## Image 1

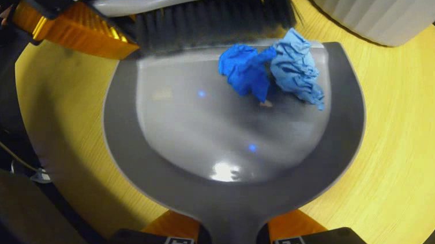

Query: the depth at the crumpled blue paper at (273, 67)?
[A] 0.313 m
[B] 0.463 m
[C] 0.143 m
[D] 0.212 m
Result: C
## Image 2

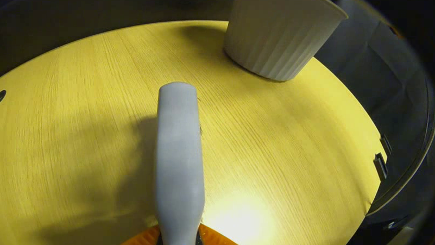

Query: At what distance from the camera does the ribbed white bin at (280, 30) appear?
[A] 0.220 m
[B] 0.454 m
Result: A
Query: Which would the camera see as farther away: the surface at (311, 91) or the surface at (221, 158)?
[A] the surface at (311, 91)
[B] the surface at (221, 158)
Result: A
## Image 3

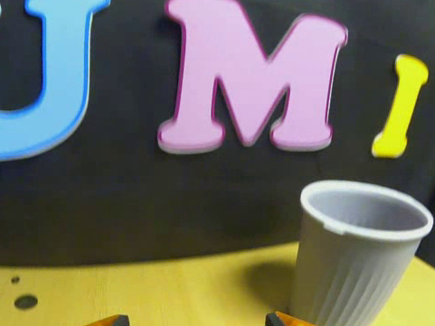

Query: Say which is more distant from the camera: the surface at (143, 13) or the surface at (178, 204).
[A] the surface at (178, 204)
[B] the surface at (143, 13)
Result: A
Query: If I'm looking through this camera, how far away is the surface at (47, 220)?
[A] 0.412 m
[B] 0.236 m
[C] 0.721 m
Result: A
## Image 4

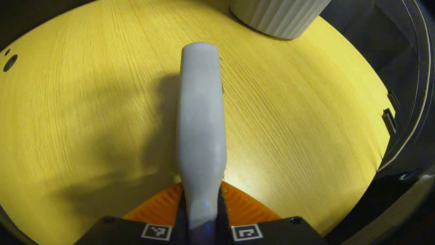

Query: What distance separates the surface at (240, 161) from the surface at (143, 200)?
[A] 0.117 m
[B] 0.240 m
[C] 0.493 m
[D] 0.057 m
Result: A
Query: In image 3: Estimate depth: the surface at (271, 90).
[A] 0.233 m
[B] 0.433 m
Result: B
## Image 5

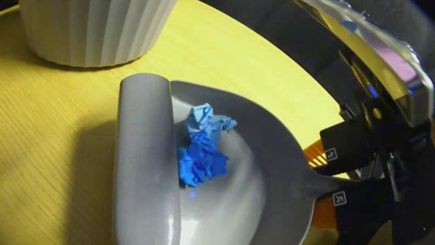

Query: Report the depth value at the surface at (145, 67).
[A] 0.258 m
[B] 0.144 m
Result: A
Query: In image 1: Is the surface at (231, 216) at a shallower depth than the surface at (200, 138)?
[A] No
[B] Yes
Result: B
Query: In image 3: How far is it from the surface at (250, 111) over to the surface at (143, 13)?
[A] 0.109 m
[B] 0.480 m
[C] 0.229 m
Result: C
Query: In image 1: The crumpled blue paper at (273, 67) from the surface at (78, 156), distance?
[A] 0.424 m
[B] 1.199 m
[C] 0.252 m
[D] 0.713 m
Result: C
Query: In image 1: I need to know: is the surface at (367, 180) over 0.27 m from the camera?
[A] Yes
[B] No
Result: B
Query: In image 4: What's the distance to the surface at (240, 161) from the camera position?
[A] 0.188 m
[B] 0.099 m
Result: A
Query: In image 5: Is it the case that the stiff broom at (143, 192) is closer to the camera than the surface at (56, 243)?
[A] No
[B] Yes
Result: B
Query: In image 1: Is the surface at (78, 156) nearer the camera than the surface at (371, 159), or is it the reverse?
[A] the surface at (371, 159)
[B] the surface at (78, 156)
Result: A
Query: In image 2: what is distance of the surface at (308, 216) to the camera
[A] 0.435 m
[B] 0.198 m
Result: B
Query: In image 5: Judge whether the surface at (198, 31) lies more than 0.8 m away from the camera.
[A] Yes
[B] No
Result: B
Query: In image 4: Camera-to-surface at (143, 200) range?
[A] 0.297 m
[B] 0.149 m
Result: B
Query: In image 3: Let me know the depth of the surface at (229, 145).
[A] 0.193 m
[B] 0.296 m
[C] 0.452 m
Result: C
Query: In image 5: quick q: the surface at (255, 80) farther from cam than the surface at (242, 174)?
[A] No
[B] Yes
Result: B
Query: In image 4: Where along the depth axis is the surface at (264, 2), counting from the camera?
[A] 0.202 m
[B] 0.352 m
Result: A
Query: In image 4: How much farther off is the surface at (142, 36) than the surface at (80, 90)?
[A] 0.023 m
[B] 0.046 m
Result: B
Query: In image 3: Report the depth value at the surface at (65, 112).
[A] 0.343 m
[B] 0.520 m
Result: A
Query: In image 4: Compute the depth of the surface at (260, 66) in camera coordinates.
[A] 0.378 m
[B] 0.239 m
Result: B
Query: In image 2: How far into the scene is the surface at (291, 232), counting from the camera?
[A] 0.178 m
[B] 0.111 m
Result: A
